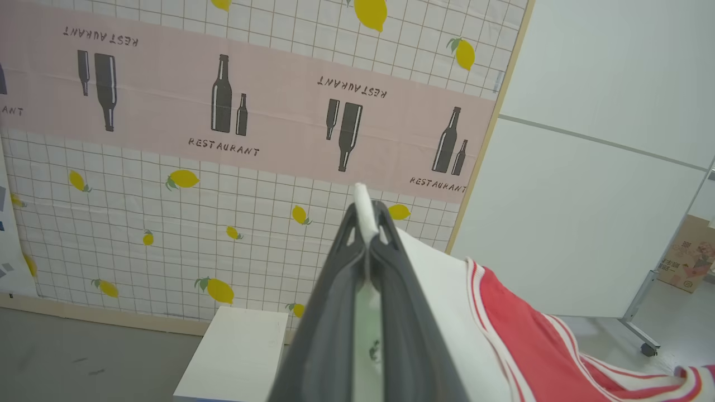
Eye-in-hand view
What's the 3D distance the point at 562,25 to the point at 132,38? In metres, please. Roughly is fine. Best guess: 1.23 metres.
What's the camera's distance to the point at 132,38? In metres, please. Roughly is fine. About 0.60 metres.
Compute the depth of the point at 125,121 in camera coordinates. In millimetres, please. Maybe 657 millimetres.
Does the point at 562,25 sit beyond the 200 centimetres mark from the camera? No.
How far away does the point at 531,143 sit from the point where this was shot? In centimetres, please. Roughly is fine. 98 centimetres from the camera.
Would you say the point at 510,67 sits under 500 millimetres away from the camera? No.
